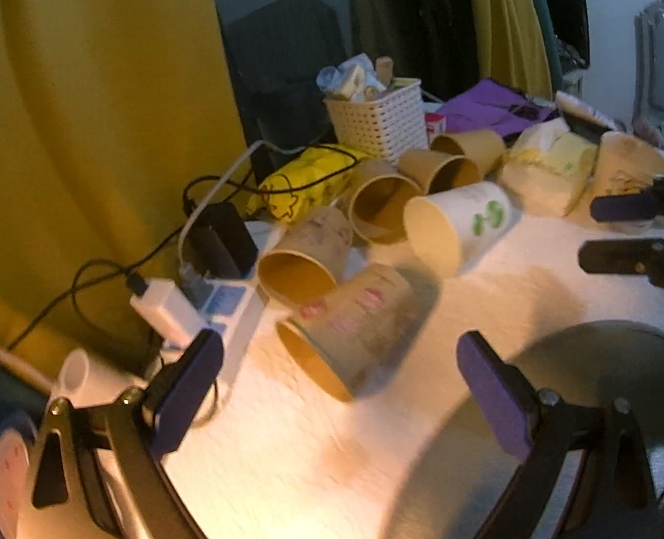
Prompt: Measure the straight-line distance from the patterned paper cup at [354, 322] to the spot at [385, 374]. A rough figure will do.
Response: Measured in 3D, the distance from the patterned paper cup at [354, 322] to the spot at [385, 374] is 60mm.

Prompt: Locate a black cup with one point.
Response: The camera can't see the black cup from here.

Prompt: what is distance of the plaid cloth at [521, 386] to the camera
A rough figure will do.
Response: No plaid cloth in view, so I can't say.

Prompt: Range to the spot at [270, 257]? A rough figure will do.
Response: Looking through the camera, the spot at [270, 257] is about 238mm away.

